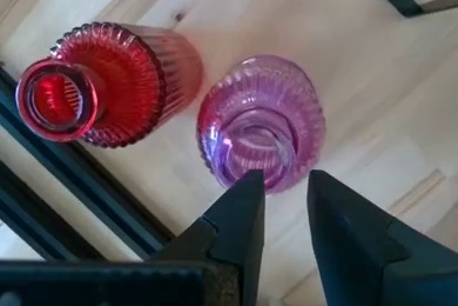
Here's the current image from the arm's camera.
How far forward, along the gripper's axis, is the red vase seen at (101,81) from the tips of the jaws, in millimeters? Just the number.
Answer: 42
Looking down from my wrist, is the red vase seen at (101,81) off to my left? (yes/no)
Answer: Yes
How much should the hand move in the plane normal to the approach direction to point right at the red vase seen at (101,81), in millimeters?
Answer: left 68 and up 21
